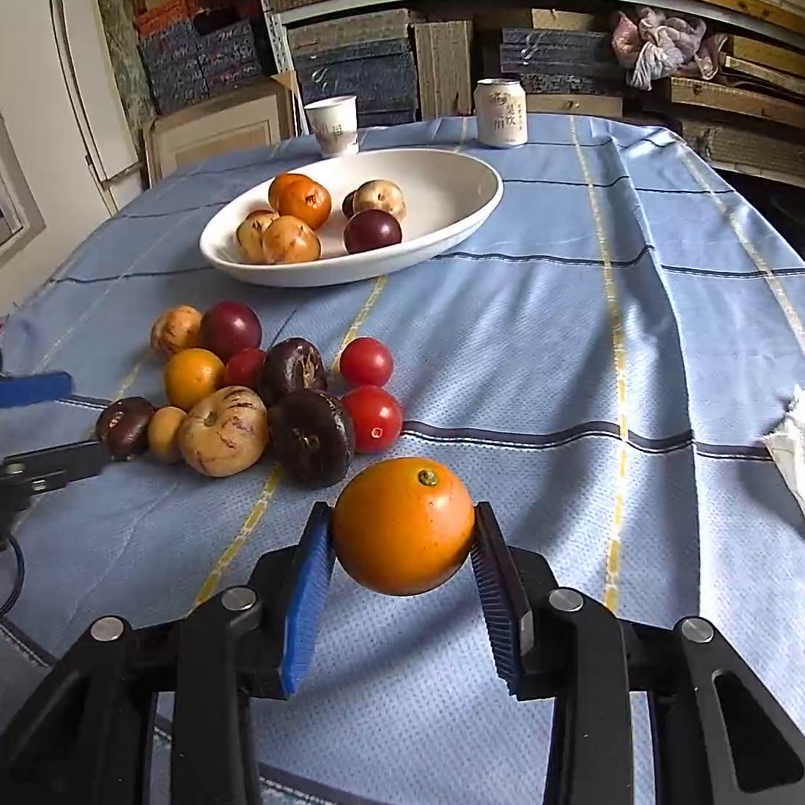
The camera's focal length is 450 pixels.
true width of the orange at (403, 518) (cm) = 3.5
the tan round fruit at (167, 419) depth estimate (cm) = 20.7
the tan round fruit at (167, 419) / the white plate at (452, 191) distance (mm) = 308
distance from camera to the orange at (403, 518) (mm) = 102
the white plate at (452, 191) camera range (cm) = 37.6
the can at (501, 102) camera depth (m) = 0.449
